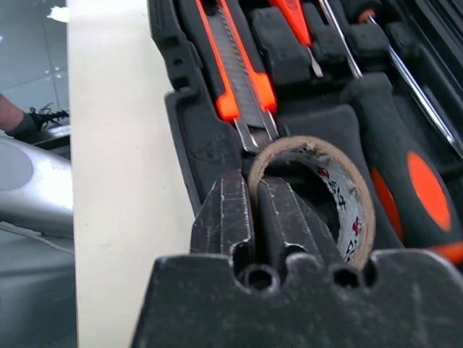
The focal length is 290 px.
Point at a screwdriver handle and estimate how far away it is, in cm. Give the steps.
Position in the image: (414, 193)
Edge pixels: (359, 78), (437, 244)
Span in pixels = √((437 - 359)² + (244 - 78)²) = 183 px
Physical span ≈ 8.0 cm
Distance = focal length × physical span / span in pixels = 290 × 8.0 / 183 = 12.7 cm
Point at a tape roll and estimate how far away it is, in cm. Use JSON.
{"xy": [340, 174], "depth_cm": 10.9}
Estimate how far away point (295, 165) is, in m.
0.127
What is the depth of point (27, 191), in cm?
29.4
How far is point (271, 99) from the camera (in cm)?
13.9
